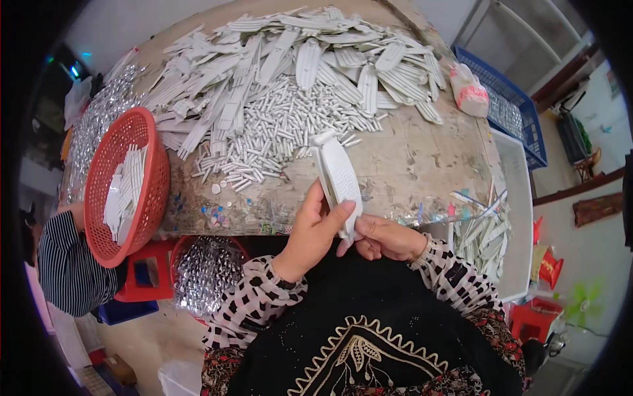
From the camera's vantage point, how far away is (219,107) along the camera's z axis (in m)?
0.371

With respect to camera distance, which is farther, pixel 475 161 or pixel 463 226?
pixel 463 226

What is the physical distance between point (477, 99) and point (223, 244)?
1083 millimetres

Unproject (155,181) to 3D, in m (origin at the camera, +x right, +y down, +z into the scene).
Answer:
(-0.353, -0.036, 0.294)

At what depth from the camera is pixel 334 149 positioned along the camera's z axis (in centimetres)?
24.1

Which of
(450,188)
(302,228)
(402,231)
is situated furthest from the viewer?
(450,188)

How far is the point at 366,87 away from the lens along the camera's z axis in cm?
42.2

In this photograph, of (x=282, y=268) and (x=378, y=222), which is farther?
(x=378, y=222)

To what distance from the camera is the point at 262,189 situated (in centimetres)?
39.4

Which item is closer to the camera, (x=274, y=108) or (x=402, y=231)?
(x=402, y=231)

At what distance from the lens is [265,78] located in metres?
0.390

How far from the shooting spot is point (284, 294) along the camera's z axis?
24.7 cm

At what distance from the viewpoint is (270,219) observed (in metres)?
0.382

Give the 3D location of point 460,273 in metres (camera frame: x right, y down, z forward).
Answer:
(0.223, 0.128, 0.281)

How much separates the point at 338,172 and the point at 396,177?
200mm

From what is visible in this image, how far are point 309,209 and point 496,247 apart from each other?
3.514ft

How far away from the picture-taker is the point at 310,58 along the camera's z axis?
0.396 metres

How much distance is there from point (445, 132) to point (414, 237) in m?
0.311

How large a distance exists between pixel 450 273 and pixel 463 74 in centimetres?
53.7

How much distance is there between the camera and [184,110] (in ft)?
1.068

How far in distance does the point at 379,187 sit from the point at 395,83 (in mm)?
264

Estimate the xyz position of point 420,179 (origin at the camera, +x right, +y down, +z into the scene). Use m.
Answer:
(0.193, -0.043, 0.404)

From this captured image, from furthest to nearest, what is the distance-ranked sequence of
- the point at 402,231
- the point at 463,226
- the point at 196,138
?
the point at 463,226 > the point at 196,138 > the point at 402,231
